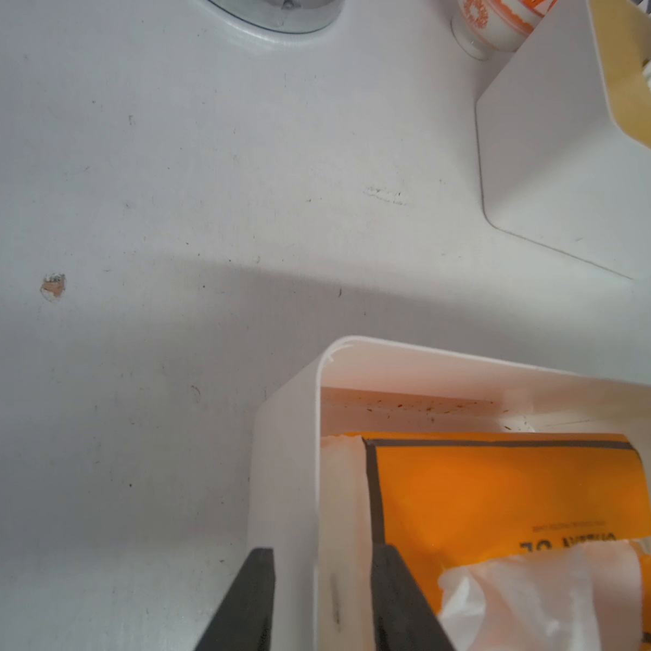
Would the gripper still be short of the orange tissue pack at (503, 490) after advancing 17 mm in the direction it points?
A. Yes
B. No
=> A
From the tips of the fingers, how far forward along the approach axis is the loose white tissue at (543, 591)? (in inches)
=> 0.2 in
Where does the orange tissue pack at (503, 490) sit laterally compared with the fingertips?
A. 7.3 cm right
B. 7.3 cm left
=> A
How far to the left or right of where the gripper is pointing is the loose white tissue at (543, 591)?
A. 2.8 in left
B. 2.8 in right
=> B
